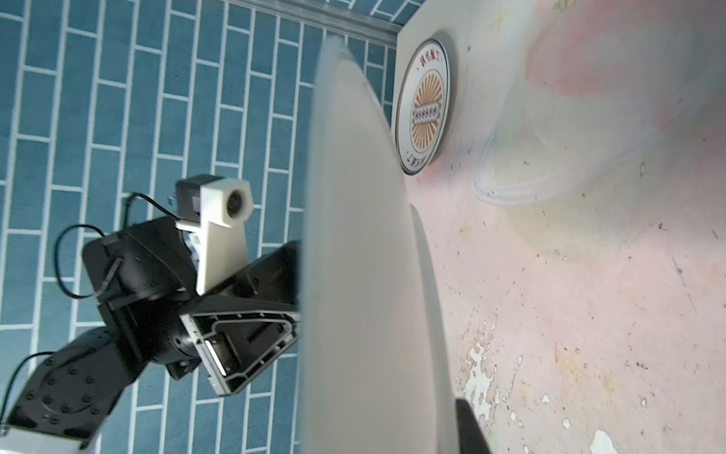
Between point [511, 441] and point [284, 84], the one lying at greater depth is point [284, 84].
The distance between the camera and point [254, 15] comes out to 65 centimeters.
The photo places point [141, 76] at a depth of 61 centimeters.
The z-distance from the camera to point [213, 367] is 28 centimeters.
The estimated depth of point [81, 271] from the camera is 62 centimeters.
The distance from the camera to point [289, 15] is 65 centimeters.
